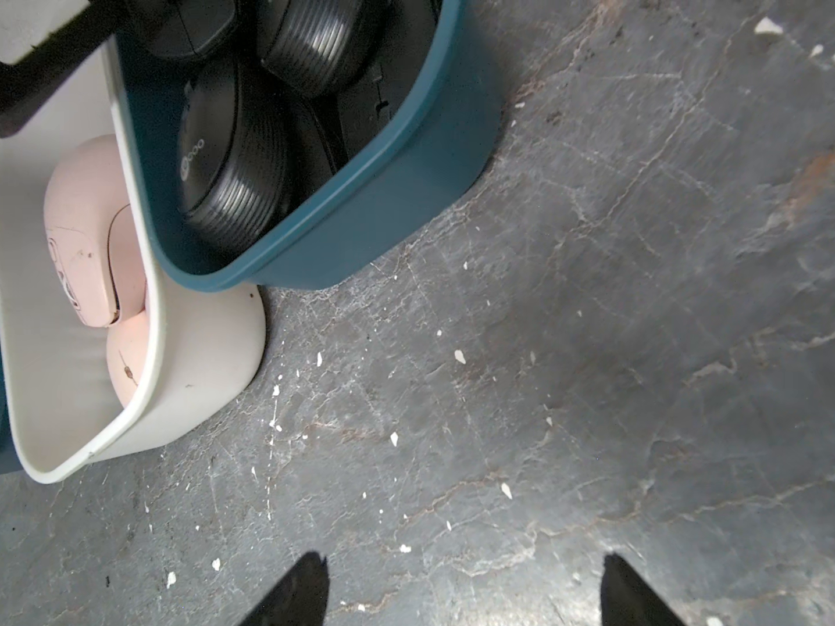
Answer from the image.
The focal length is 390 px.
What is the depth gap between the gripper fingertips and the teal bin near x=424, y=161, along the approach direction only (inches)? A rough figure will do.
around 3 in
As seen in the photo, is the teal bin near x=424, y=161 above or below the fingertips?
above
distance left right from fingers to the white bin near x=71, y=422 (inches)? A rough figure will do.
left: 10 in
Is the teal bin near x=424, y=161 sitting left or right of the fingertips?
left
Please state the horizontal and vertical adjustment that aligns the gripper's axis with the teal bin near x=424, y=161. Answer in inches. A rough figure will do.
left: 1 in / up: 3 in
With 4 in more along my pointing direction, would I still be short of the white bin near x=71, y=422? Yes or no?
yes
